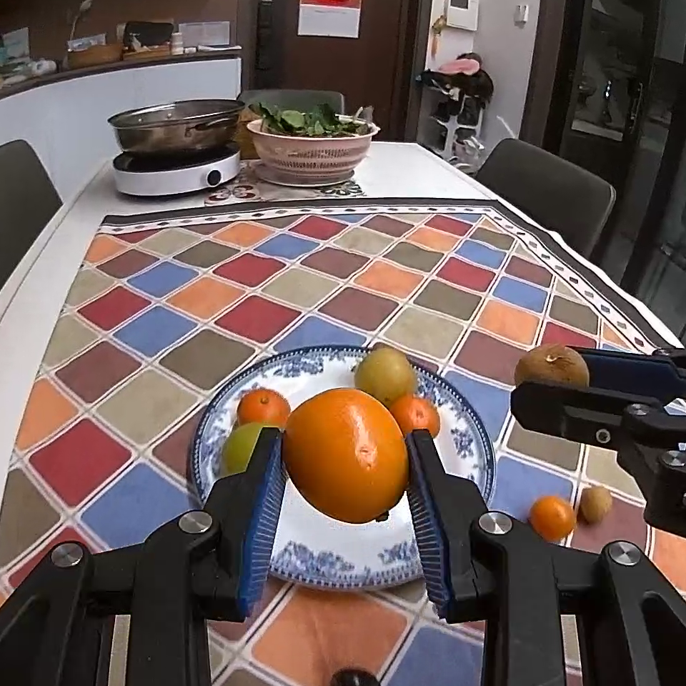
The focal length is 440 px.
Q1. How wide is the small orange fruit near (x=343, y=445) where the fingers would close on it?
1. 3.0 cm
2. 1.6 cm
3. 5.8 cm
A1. 1

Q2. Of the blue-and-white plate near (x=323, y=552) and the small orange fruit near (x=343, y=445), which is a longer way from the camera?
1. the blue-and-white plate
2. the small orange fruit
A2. 1

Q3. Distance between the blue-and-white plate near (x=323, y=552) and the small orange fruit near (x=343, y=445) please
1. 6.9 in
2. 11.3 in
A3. 1

